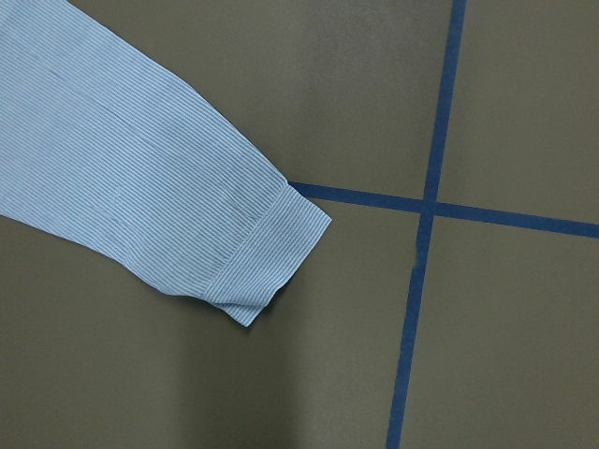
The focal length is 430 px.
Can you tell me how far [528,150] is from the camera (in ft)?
1.043

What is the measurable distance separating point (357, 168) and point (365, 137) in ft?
0.081

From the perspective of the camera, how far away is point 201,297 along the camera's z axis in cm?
31.7

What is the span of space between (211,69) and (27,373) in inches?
10.83

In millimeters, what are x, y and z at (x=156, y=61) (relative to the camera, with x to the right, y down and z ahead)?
(-111, -124, 332)

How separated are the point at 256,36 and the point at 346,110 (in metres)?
0.089

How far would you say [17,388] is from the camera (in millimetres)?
335

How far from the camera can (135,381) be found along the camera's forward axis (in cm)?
33.1

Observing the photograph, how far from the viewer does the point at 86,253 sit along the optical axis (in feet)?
1.094

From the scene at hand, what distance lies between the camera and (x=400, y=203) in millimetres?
322

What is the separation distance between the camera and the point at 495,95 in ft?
1.048

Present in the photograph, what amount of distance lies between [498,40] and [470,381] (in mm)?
253

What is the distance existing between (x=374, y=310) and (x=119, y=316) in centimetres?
19.5

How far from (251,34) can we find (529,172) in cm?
23.2

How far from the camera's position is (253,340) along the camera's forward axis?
1.072 ft

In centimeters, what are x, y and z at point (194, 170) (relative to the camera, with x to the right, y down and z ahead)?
(-8.0, -4.0, 32.7)

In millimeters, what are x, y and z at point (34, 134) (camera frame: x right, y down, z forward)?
(-207, -69, 335)

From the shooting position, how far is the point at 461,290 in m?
0.319
